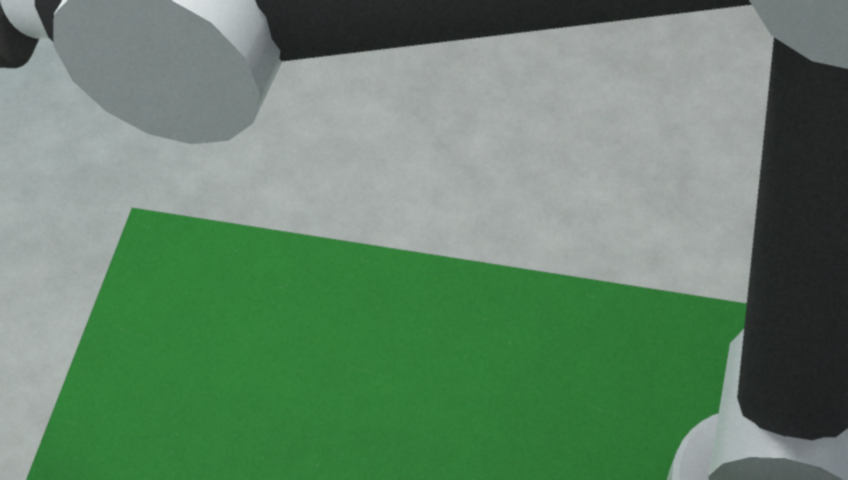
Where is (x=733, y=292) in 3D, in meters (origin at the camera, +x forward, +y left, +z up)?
(1.825, -0.434, -0.074)

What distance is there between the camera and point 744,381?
2.468 ft

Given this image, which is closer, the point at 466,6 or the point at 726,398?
the point at 466,6

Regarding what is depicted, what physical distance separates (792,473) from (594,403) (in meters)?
0.211

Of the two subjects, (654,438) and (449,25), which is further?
(654,438)

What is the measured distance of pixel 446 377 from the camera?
37.55 inches

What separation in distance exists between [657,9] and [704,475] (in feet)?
1.493

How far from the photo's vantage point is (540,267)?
6.048 ft

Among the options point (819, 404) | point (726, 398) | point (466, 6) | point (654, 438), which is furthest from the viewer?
point (654, 438)

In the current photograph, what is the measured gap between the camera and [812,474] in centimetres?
74.7

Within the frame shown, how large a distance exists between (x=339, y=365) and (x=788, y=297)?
398mm

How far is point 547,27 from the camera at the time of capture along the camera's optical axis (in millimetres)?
523

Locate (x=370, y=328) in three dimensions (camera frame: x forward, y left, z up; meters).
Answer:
(0.977, 0.040, -0.067)

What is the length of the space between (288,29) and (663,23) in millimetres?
1691

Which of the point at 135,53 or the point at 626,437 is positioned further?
the point at 626,437

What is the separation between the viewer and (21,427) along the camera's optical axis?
1681 mm

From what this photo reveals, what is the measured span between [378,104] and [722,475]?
1313 millimetres

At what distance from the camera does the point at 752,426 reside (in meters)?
0.764

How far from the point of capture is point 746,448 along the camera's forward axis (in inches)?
29.81

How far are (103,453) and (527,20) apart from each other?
535 millimetres

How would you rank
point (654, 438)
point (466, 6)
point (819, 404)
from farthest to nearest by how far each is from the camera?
point (654, 438)
point (819, 404)
point (466, 6)

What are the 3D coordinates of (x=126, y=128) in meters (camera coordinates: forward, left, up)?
(1.979, 0.453, 0.170)

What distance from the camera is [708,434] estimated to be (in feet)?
2.925
